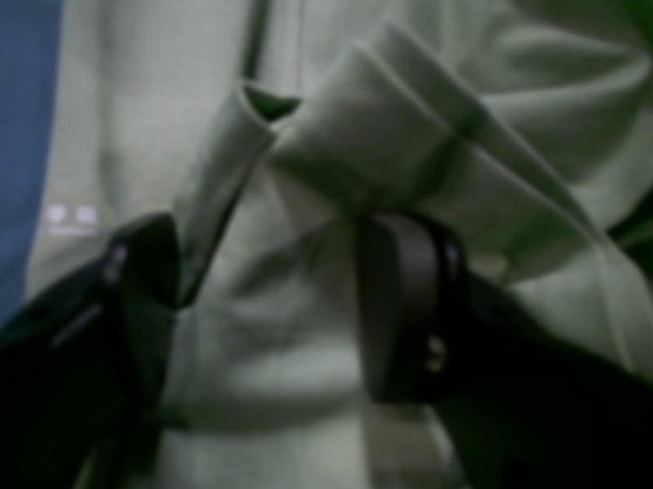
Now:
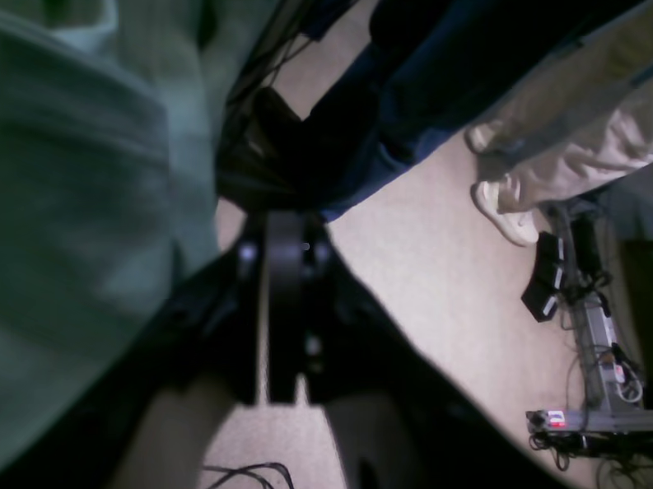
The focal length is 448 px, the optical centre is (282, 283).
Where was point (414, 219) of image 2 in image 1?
hidden
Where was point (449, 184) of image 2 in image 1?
hidden
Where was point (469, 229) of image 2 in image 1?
hidden
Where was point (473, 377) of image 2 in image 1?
hidden
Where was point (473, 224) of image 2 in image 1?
out of view
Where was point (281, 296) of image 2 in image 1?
moved
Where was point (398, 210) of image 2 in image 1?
hidden
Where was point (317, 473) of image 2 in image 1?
hidden
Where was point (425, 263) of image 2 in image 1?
hidden
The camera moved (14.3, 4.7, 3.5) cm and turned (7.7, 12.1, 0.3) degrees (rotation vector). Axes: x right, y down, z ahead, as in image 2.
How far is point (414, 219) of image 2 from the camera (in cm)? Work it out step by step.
Same point in image 1: hidden, so can't triangulate
Depth ≈ 134.6 cm
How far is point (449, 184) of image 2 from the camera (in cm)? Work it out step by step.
Same point in image 1: hidden, so can't triangulate
Depth ≈ 146.7 cm
